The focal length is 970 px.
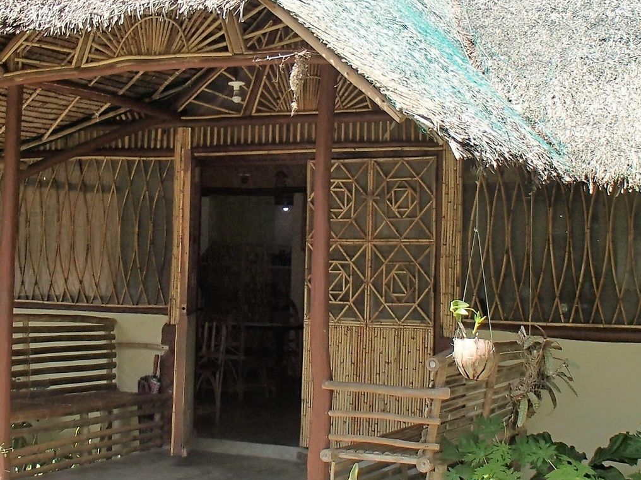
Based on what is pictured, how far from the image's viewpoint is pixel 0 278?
233 inches

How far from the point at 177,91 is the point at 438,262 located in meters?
2.31

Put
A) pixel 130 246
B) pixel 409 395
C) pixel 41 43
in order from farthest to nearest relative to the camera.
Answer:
pixel 130 246 > pixel 41 43 > pixel 409 395

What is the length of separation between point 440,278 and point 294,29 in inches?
96.5

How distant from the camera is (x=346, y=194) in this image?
6459 millimetres

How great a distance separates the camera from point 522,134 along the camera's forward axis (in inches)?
200

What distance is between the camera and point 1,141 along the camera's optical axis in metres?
7.30

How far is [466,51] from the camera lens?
247 inches

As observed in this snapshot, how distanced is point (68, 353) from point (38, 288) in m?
0.83

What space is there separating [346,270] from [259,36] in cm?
192

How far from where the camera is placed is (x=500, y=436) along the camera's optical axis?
508 cm

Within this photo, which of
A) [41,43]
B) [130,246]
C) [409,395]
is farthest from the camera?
[130,246]

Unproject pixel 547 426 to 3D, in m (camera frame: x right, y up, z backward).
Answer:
(1.40, -1.14, -6.02)

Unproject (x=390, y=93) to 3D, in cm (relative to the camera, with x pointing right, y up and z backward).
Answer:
(29, 61, -401)

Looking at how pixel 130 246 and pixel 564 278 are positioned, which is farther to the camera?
pixel 130 246

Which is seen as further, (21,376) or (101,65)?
(21,376)

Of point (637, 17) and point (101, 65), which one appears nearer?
point (101, 65)

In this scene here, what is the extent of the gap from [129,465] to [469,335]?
2514 millimetres

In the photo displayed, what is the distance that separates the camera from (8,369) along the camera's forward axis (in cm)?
580

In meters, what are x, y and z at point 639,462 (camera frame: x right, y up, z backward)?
(1.83, -1.27, -5.62)

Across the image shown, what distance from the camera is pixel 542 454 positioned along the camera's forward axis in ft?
15.0

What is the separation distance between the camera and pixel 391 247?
20.7 ft

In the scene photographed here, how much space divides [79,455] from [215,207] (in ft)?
16.3
